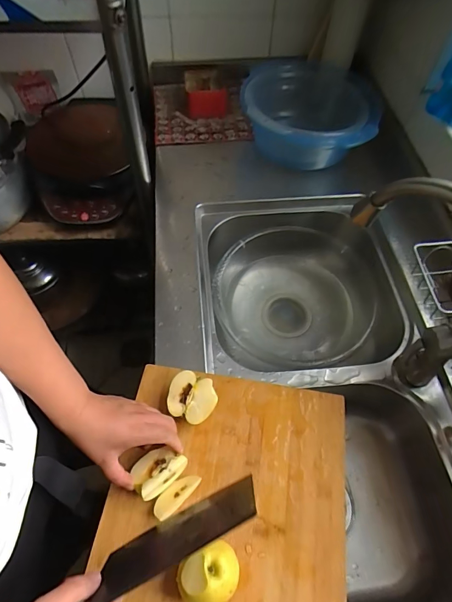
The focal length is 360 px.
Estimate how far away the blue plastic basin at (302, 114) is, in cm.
78.9
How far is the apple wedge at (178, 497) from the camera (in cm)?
45.2
